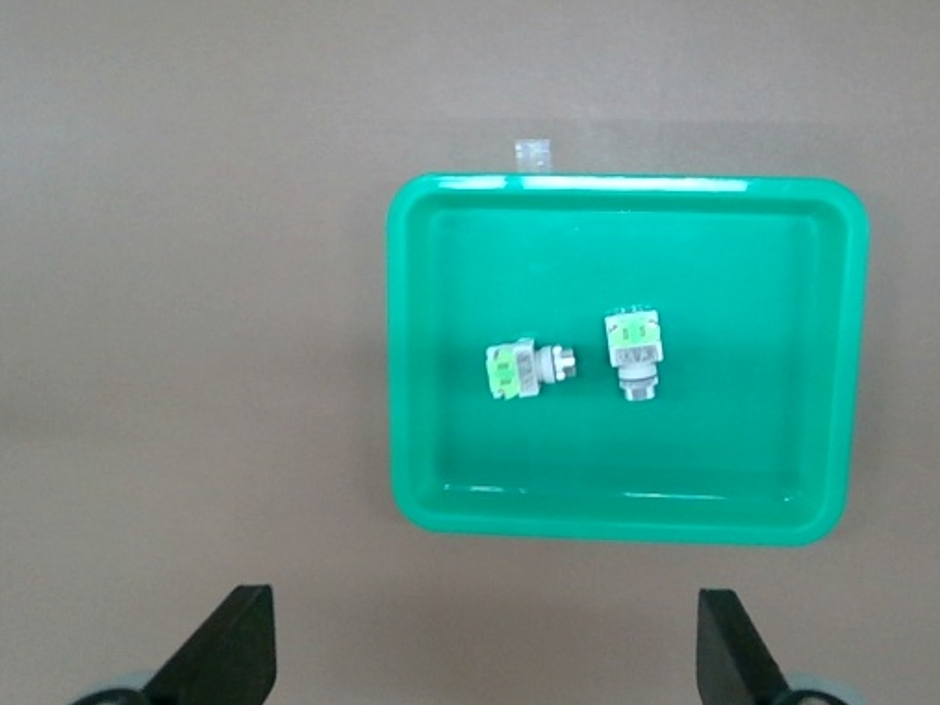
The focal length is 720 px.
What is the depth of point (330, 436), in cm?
56.6
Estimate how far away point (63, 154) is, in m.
0.537
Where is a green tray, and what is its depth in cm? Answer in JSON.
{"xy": [748, 268], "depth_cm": 51.8}
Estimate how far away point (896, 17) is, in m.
0.480
